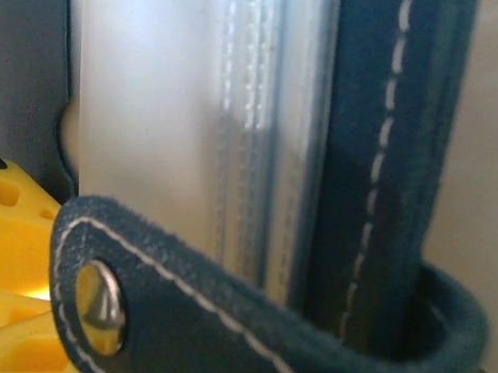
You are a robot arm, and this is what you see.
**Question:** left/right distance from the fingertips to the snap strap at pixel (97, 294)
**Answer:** 0.013m left

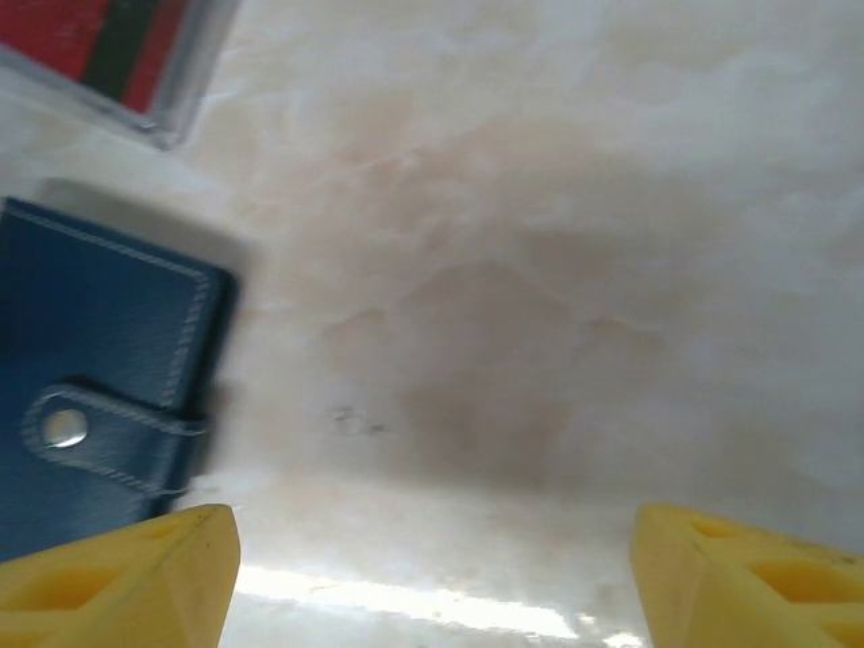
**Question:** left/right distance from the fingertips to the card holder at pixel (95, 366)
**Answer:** 0.091m left

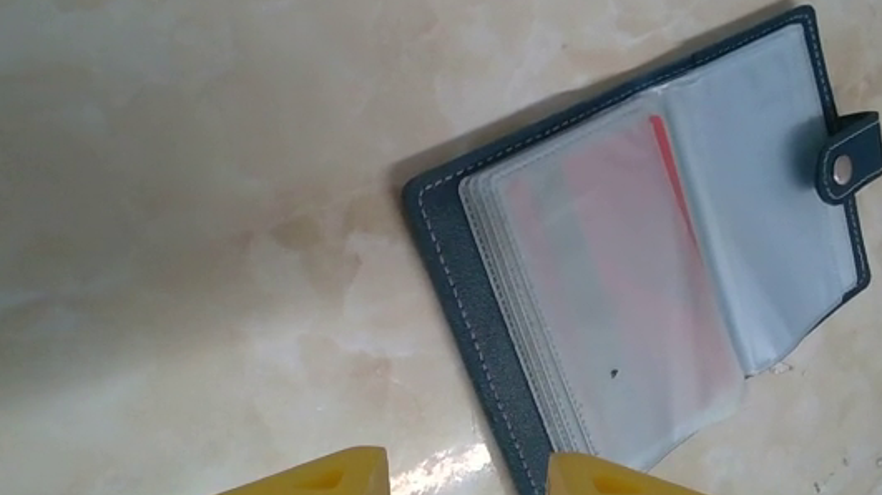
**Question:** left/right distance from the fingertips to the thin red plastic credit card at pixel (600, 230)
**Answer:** 0.034m right

